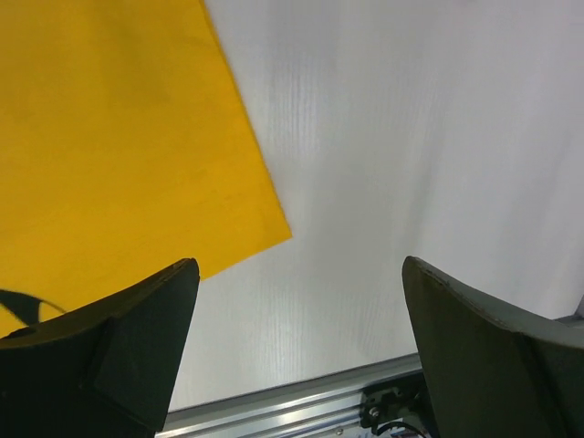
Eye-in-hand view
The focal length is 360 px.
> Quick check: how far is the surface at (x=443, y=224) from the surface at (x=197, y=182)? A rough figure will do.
25cm.
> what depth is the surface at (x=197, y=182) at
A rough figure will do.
27cm.
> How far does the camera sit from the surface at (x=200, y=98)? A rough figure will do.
24cm.
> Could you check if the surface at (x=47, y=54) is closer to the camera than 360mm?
Yes.
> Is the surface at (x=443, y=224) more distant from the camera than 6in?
Yes.
